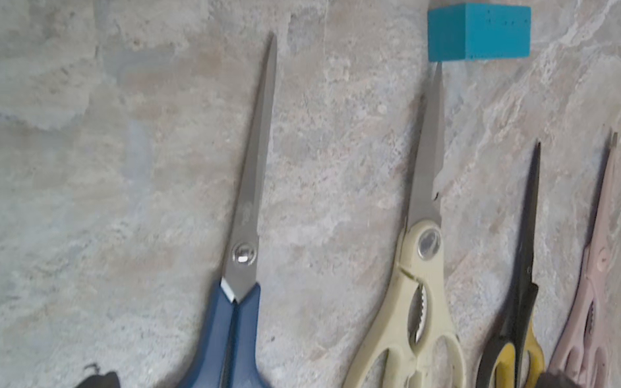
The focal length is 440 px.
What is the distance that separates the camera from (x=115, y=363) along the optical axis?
0.565ft

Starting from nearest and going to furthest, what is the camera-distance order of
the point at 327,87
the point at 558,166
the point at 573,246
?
the point at 327,87
the point at 558,166
the point at 573,246

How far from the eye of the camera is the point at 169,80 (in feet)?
0.524

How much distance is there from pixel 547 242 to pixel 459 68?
0.468ft

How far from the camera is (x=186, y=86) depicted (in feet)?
0.536

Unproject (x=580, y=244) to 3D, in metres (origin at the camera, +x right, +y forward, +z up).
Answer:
(0.199, 0.323, -0.033)

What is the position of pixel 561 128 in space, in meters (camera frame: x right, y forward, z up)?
(0.168, 0.284, 0.041)

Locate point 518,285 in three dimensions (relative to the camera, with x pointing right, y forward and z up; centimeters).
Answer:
(13.1, 28.0, -5.3)

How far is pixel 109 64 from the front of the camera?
15.0 cm

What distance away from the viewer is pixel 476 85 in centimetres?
23.8

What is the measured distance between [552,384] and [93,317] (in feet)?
0.474

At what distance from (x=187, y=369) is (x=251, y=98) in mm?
103

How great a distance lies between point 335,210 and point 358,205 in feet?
0.045

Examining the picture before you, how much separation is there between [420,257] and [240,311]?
0.303 ft

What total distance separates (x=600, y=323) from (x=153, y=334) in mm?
330

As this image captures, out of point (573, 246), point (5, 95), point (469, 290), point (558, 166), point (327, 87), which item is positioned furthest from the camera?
point (573, 246)

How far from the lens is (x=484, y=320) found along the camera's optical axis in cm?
27.9

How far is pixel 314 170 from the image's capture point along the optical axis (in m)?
0.197

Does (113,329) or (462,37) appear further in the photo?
(462,37)

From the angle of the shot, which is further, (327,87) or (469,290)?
(469,290)

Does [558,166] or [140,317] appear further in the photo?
[558,166]

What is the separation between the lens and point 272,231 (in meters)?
0.193

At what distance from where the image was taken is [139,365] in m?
0.177
